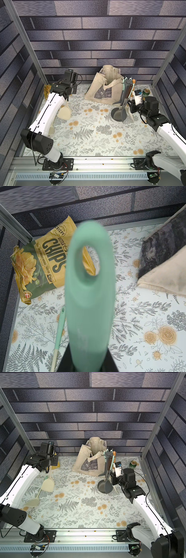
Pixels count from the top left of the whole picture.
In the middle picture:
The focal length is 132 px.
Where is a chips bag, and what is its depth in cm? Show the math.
Location: (41, 261)
Edges: (35, 239), (61, 286)
Span in pixels = √((61 - 35)² + (286 - 239)²) = 54 px
Real span ≈ 17.0 cm
Depth = focal length · real span / span in pixels = 132 · 17.0 / 54 = 41.6 cm
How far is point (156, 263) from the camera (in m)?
0.362
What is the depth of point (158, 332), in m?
0.344
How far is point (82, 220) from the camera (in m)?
0.502
